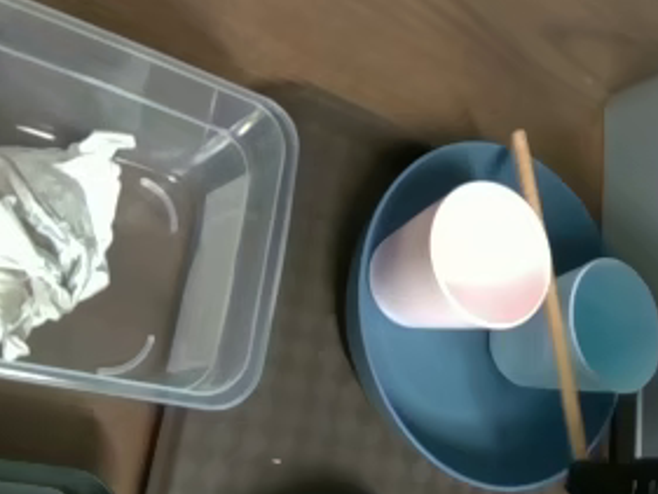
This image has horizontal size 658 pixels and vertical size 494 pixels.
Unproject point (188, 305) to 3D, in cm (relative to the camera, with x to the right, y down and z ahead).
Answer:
(-6.7, 2.9, 37.6)

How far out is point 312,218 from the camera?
439 millimetres

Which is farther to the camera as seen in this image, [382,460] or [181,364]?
[382,460]

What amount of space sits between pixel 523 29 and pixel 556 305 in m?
0.251

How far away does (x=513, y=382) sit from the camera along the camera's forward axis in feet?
1.525

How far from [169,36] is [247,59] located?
0.045 metres

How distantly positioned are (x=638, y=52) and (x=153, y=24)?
1.361ft

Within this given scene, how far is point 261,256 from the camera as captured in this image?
0.319 m

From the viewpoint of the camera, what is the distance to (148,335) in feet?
1.247

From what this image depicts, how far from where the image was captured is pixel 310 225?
1.435 feet

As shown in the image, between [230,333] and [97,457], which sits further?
[97,457]

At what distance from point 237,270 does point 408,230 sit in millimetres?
104

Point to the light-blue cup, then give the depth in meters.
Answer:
(602, 324), 0.438 meters

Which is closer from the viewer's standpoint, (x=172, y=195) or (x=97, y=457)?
(x=97, y=457)

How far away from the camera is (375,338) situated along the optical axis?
0.438 meters

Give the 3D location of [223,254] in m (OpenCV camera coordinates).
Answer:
(-0.047, 0.003, 0.355)

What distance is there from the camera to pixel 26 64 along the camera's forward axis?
0.332 m

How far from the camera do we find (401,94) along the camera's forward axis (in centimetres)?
49.3
